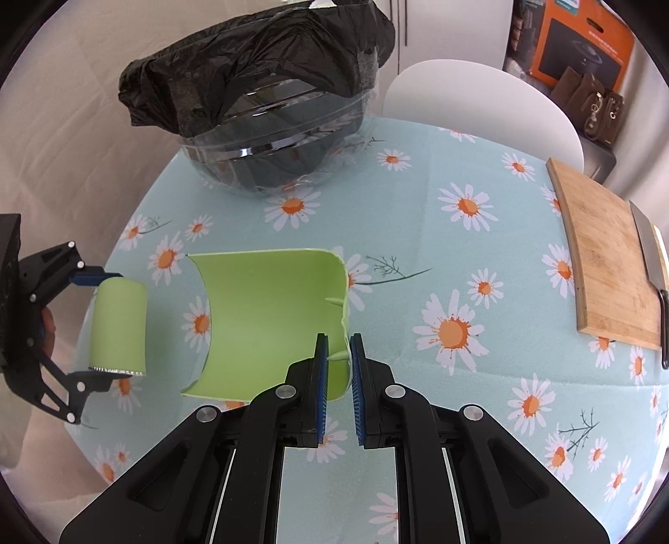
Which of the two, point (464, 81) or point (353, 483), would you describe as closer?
point (353, 483)

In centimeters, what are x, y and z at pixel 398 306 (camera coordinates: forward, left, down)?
(20.2, -5.2, 2.2)

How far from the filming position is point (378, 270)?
21.6 centimetres

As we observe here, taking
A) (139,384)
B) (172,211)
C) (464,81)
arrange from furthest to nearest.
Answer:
(464,81) → (172,211) → (139,384)

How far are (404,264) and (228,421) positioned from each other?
185mm

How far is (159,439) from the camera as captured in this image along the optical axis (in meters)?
0.168

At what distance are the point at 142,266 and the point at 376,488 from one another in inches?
13.19

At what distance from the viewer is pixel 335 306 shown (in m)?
0.129

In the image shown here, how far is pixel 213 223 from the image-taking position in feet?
0.859

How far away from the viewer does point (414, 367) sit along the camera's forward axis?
0.591ft

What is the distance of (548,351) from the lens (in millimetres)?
165

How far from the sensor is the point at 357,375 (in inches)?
3.53

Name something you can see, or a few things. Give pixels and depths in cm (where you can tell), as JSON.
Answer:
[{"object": "wooden cutting board", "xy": [606, 264]}, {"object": "white chair", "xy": [481, 96], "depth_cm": 30.9}, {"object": "knife", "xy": [650, 255]}]

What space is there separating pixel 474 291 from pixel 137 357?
0.283m

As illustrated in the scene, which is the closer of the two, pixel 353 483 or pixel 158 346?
pixel 353 483

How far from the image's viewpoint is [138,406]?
18.3 centimetres

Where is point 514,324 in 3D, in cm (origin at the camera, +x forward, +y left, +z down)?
(18.1, -15.6, 4.0)

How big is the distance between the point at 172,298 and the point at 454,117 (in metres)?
0.498
